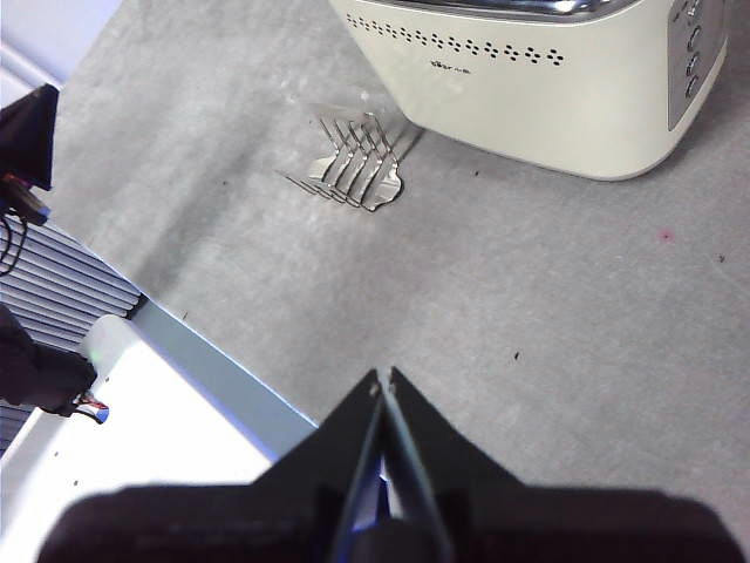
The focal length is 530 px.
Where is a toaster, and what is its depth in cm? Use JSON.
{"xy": [551, 82], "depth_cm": 31.3}
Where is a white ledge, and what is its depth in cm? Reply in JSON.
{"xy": [154, 411], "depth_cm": 53.5}
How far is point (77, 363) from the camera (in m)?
0.575
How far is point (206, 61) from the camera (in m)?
0.714
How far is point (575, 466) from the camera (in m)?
0.348
